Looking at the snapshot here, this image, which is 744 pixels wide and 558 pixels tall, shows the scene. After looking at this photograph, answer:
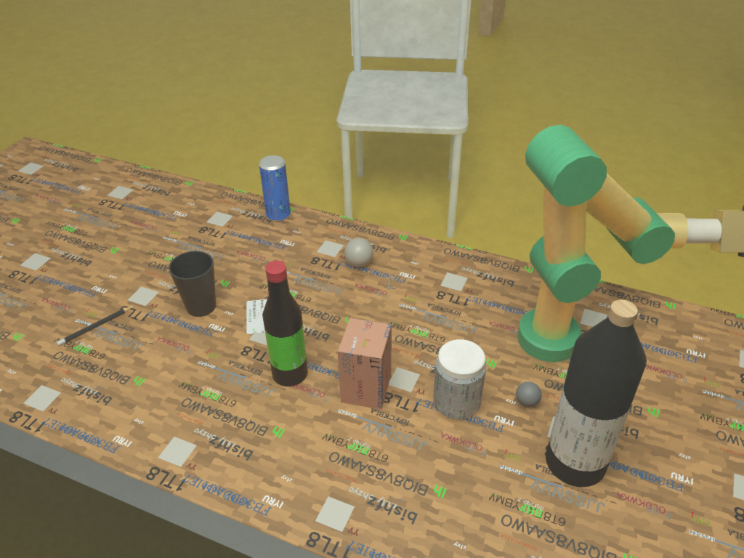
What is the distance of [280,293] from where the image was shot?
3.338 feet

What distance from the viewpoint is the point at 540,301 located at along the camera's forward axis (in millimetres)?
1130

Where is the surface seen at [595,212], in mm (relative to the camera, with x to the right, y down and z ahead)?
(335, -100, 1039)

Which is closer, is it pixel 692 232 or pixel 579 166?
pixel 579 166

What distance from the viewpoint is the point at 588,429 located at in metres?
0.904

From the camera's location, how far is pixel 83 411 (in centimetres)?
110.0

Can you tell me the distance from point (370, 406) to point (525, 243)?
5.234 feet

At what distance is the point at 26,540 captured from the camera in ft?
2.351

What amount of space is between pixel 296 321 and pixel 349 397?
153 millimetres

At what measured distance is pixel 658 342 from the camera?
1198mm

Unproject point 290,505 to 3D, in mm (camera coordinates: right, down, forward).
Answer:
(-114, 318, 973)

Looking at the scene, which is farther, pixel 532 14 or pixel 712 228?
pixel 532 14

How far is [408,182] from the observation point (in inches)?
112.46

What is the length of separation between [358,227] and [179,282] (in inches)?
16.34

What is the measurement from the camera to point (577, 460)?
3.122 feet

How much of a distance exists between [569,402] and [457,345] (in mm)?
201

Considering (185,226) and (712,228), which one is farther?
(185,226)
